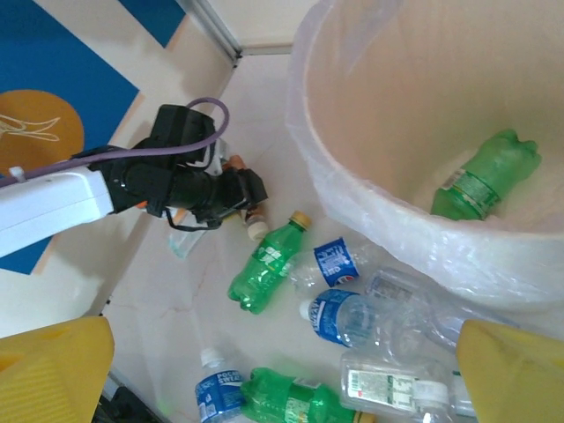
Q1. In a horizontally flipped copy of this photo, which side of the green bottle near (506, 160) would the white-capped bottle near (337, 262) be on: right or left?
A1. right

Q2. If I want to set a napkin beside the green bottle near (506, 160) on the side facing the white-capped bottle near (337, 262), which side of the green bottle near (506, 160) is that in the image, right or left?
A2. left

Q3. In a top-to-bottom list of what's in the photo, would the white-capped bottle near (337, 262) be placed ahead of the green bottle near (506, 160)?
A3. no

